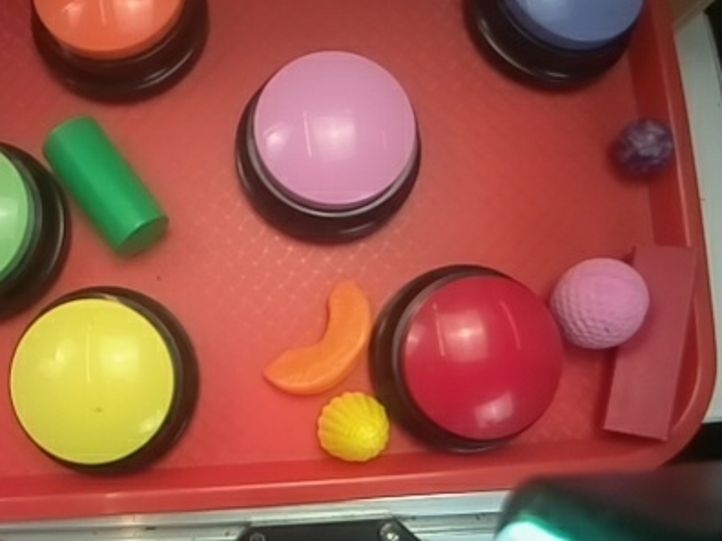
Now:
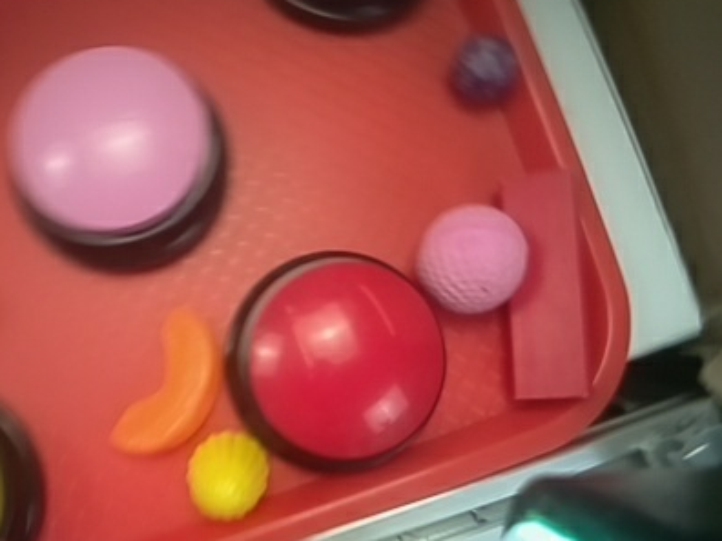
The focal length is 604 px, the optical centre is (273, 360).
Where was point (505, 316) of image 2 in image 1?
[611, 358]
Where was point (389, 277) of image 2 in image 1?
[528, 301]
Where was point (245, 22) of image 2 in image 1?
[453, 58]
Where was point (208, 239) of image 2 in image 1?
[383, 231]
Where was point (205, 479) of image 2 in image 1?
[334, 426]
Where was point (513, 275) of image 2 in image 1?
[633, 325]
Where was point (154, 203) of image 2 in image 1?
[353, 190]
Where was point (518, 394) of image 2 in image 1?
[606, 425]
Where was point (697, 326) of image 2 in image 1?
out of view
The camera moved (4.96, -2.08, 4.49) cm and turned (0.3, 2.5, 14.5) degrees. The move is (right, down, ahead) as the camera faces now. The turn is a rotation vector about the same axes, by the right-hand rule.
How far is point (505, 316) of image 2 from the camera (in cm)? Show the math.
In image 1: (611, 358)
Lens distortion: too large to triangulate
Depth ≈ 25.3 cm
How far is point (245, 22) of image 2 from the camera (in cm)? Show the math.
In image 1: (453, 58)
Lens distortion: too large to triangulate
Depth ≈ 25.8 cm
